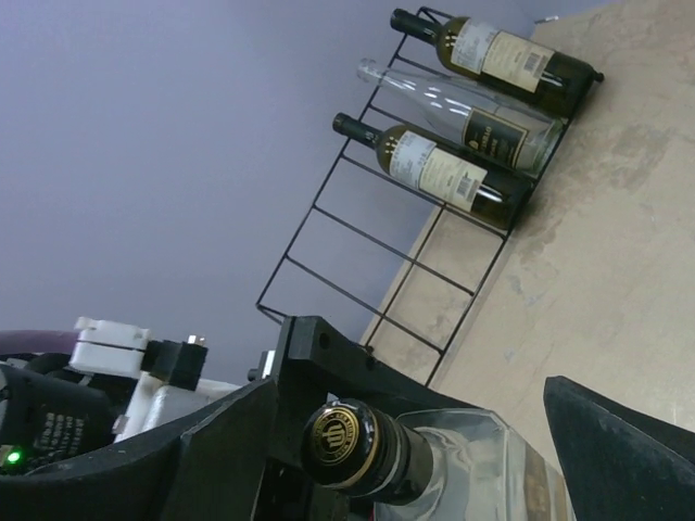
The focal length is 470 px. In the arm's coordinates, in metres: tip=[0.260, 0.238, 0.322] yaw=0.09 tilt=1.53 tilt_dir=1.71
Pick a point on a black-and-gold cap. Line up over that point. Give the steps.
Black-and-gold cap: pixel (366, 455)
Going straight down, the gripper lands: right of the image
Error right in the image ≈ -0.024 m
Error up in the image ≈ -0.014 m
Image right, in the arm's axes = (cos(yaw), sin(yaw)) = (cos(0.09), sin(0.09)) = (0.996, 0.090)
Image up, in the arm's axes = (-sin(yaw), cos(yaw)) = (-0.090, 0.996)
Move = error right × image right + error up × image up = -0.024 × (0.996, 0.090) + (-0.014) × (-0.090, 0.996) = (-0.023, -0.016) m
Target = tip + move = (0.260, 0.238) + (-0.023, -0.016) = (0.237, 0.222) m
Distance to move = √((-0.023)² + (-0.016)²) = 0.028 m
Already lined up (within 0.02 m)? 0.028 ≥ 0.02, so no
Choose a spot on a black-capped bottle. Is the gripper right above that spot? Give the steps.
Black-capped bottle: pixel (439, 464)
Going straight down, the gripper lands: right of the image
Error right in the image ≈ -0.045 m
Error up in the image ≈ 0.002 m
Image right, in the arm's axes = (cos(yaw), sin(yaw)) = (cos(0.09), sin(0.09)) = (0.996, 0.090)
Image up, in the arm's axes = (-sin(yaw), cos(yaw)) = (-0.090, 0.996)
Move = error right × image right + error up × image up = -0.045 × (0.996, 0.090) + 0.002 × (-0.090, 0.996) = (-0.045, -0.002) m
Target = tip + move = (0.260, 0.238) + (-0.045, -0.002) = (0.215, 0.236) m
Distance to move = √((-0.045)² + (-0.002)²) = 0.045 m
Lined up (within 0.02 m)? 0.045 ≥ 0.02, so no
